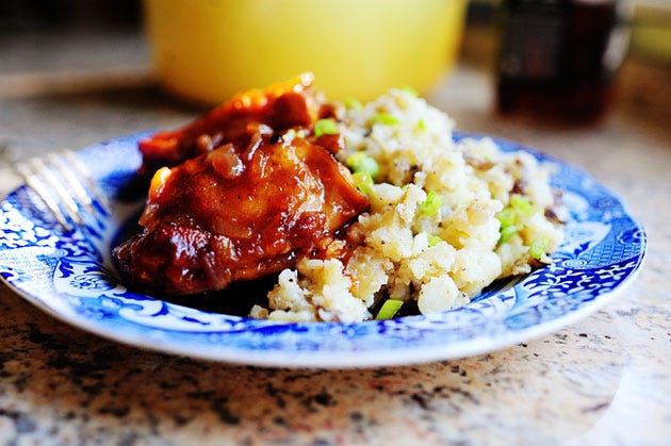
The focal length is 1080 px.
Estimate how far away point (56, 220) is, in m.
0.45
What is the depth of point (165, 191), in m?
0.42
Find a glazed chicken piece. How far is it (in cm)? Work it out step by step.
Location: (241, 214)
Edge pixels: (117, 261), (347, 171)
Apparent size = √((347 − 117)² + (261 − 171)²) = 247 px
Real size ≈ 9.3 cm
Distance from the camera = focal length × real size ÷ apparent size = 1080 × 9.3 ÷ 247 = 40.7 cm
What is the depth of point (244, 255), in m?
0.40
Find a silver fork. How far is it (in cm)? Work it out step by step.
Location: (64, 187)
Edge pixels: (28, 159), (102, 219)
Apparent size = √((102 − 28)² + (219 − 159)²) = 95 px
Real size ≈ 4.4 cm
Distance from the camera = focal length × real size ÷ apparent size = 1080 × 4.4 ÷ 95 = 50.0 cm
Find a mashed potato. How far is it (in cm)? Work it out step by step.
Location: (423, 219)
Edge pixels: (252, 315), (534, 158)
Apparent size = √((534 − 252)² + (315 − 158)²) = 323 px
Real size ≈ 12.6 cm
Distance from the camera = focal length × real size ÷ apparent size = 1080 × 12.6 ÷ 323 = 42.1 cm
